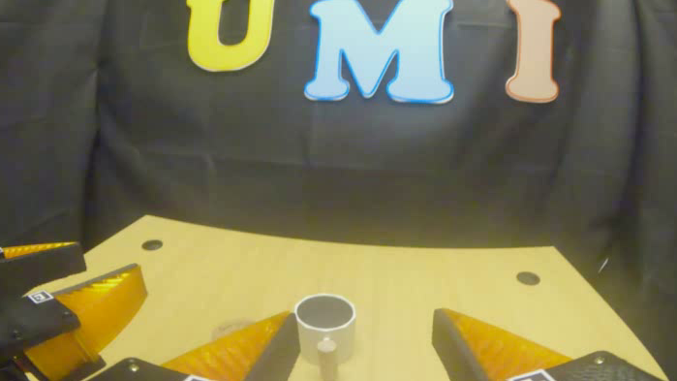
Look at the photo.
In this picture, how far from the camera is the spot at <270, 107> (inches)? 28.0 inches.
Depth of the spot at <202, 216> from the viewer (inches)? 32.9 inches.
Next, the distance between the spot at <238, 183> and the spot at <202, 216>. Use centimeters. 17.5 centimeters.
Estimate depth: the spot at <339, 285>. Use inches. 21.4 inches.
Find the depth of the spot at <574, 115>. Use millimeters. 558 millimeters.
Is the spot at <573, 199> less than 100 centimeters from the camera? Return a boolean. True
